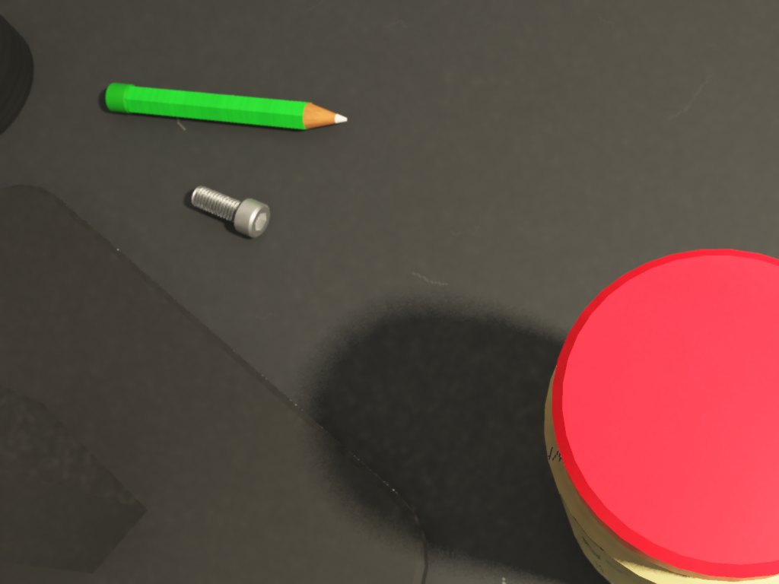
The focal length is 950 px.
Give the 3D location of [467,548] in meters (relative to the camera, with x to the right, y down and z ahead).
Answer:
(0.023, 0.076, 0.281)

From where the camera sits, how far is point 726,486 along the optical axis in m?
0.160

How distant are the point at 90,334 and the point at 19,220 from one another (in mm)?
57

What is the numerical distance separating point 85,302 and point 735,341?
0.755ft

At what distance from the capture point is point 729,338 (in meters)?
0.168

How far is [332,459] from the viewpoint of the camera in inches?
11.38

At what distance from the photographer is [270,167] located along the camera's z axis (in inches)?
13.44

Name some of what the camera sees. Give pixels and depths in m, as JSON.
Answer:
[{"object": "bolt", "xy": [233, 211], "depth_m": 0.328}]

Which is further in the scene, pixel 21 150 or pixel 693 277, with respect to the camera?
pixel 21 150

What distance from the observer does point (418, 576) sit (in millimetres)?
273

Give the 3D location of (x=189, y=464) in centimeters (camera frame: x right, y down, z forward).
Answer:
(-6.3, 5.4, 29.9)

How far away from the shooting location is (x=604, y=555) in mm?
190

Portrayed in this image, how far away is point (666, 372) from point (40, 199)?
0.836ft

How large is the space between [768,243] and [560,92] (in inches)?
3.39

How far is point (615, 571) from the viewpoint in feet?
0.675

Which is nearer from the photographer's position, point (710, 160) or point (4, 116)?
point (710, 160)

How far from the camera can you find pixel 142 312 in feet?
1.053

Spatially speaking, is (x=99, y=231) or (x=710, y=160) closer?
(x=710, y=160)
